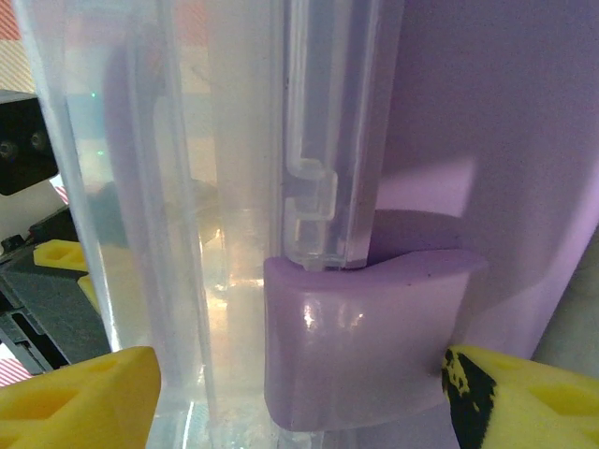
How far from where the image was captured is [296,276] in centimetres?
8.4

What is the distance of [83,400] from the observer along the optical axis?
6.4 cm

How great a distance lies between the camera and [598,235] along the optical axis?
4.11 inches

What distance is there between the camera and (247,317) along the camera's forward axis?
0.10m

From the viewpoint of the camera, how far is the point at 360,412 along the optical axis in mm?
93

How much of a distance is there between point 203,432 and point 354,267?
0.09m

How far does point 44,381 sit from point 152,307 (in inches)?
1.58

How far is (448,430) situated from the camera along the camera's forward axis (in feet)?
0.38

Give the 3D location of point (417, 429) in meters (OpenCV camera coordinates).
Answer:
(0.039, 0.065, 0.115)

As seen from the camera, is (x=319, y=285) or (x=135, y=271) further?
(x=135, y=271)

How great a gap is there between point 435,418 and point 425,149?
0.08 meters

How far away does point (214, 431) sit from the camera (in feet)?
0.41

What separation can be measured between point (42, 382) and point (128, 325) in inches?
1.70

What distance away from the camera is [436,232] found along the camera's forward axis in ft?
0.29

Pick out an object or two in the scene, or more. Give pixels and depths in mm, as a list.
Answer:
- purple latch (360, 341): 83 mm

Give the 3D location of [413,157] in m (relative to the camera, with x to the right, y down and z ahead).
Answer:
(0.026, -0.015, 0.082)

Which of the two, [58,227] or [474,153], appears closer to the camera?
[474,153]

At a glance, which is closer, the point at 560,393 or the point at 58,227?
the point at 560,393
